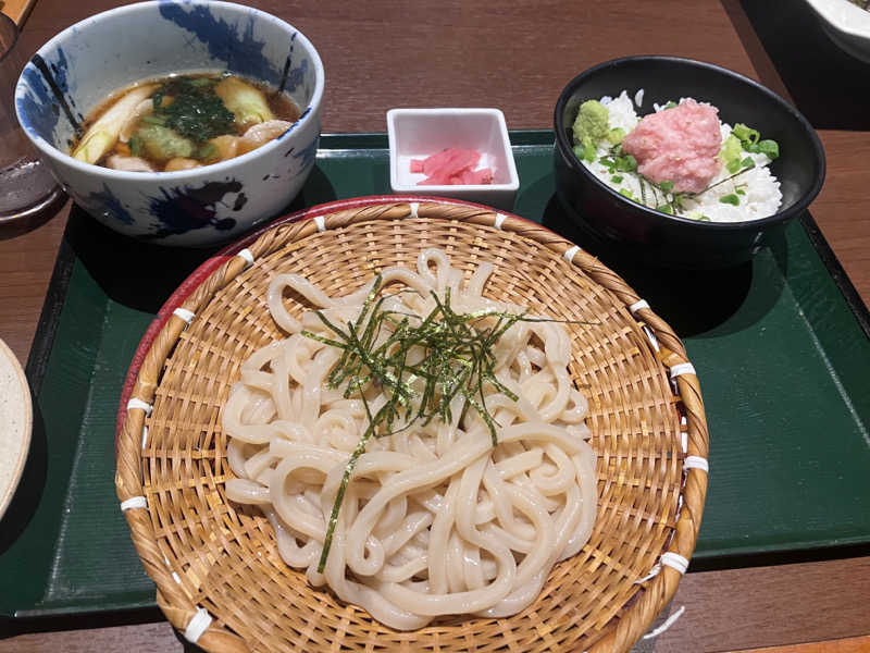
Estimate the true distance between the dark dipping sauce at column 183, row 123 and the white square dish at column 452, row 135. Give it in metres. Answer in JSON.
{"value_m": 0.146}
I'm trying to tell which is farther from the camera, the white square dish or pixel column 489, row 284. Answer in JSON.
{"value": "white square dish"}
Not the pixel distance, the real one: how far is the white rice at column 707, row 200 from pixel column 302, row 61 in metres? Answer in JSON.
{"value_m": 0.219}
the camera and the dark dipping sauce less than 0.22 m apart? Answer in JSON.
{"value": false}
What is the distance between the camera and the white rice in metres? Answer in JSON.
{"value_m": 0.384}
